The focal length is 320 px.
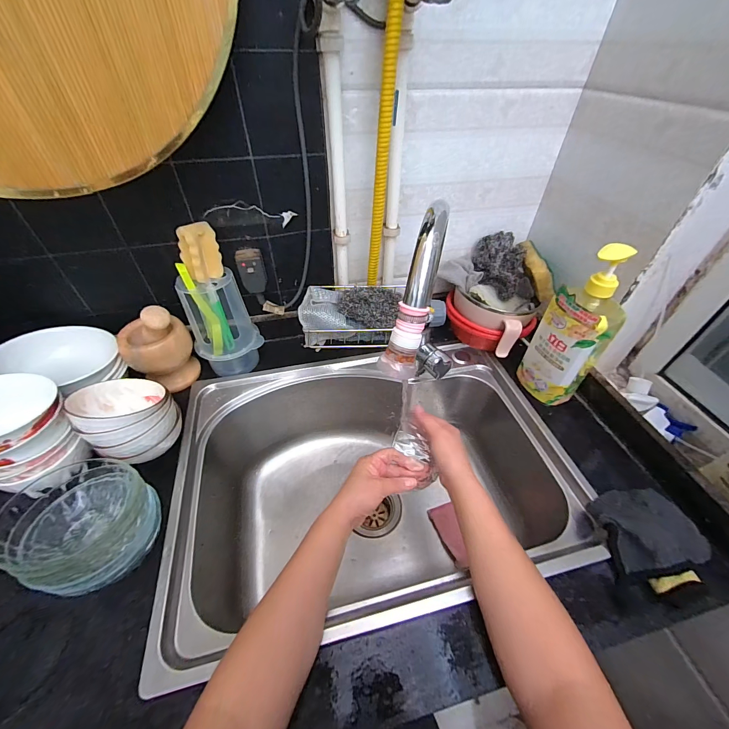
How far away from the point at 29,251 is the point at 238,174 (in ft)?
1.108

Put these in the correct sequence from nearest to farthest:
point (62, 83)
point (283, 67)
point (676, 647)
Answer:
point (62, 83) → point (283, 67) → point (676, 647)

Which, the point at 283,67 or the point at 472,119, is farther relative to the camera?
the point at 472,119

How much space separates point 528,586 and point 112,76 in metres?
0.648

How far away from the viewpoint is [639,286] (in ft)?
1.626

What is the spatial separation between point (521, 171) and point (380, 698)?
772 millimetres

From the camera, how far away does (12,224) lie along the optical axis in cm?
47.2

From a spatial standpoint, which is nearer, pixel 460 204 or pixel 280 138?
pixel 280 138

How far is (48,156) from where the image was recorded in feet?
1.065

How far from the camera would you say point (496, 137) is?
20.86 inches

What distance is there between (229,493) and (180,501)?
11.9 centimetres

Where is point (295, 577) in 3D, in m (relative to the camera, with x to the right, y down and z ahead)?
(-0.073, 0.223, 0.340)

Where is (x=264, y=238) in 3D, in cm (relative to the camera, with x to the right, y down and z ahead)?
(-17.0, -21.3, 54.9)

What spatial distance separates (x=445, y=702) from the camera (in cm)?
31.8

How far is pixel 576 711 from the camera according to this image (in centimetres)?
26.6

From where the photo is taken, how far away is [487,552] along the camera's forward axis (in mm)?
361

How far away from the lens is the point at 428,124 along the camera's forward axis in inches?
19.40

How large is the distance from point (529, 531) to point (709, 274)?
48.5cm

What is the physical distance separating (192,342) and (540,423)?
2.023 feet

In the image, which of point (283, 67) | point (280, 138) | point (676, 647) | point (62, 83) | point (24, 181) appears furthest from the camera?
point (676, 647)

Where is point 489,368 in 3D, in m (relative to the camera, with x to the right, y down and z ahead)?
(0.243, 0.008, 0.632)

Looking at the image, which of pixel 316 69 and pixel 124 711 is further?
pixel 316 69

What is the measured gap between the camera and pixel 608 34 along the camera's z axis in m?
0.455
